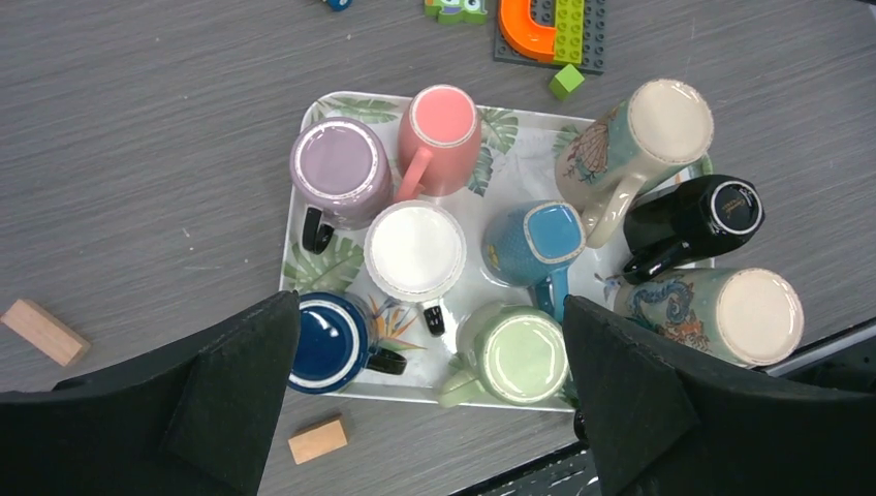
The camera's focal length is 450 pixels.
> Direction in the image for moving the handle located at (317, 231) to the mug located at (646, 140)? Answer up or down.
up
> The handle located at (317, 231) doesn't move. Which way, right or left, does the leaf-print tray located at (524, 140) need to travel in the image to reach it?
left
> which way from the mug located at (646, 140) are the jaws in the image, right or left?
left
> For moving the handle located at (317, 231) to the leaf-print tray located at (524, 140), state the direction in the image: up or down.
up
